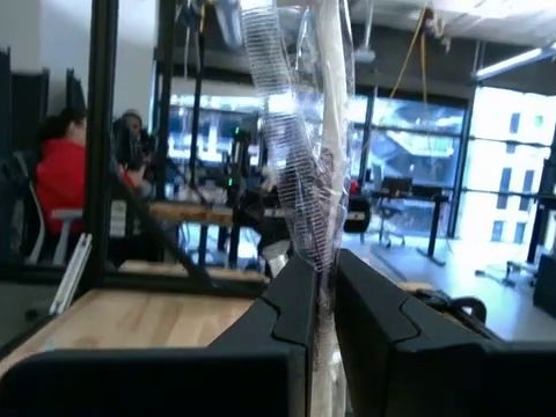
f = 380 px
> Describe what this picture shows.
A black gripper holds a long, pale item in clear plastic above a wooden table, in a workshop-like room with large windows and people seated in the background.
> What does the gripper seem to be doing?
It seems to be picking up or moving an item in clear plastic packaging.
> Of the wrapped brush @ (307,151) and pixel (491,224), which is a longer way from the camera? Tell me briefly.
From the camera's viewpoint, the farther of the wrapped brush @ (307,151) and pixel (491,224) is pixel (491,224).
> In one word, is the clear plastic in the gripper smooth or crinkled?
Crinkled
